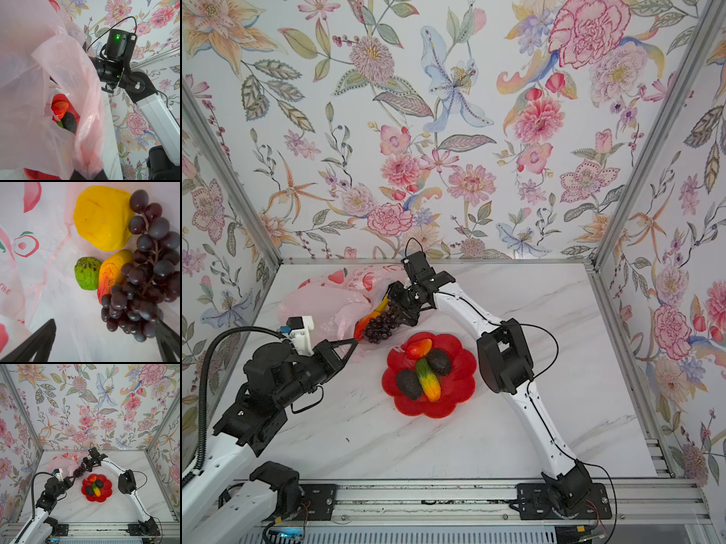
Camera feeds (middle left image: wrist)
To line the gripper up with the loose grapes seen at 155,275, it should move 58 mm right and 30 mm up.
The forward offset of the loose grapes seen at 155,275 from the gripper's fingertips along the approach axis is 33 mm.
